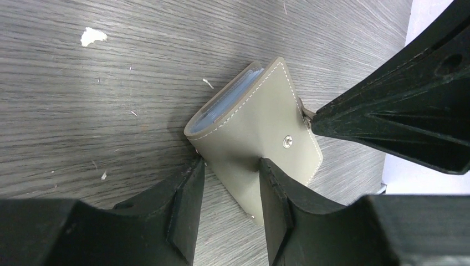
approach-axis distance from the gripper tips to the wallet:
10 millimeters.
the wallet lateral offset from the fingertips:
Right 11 millimeters.
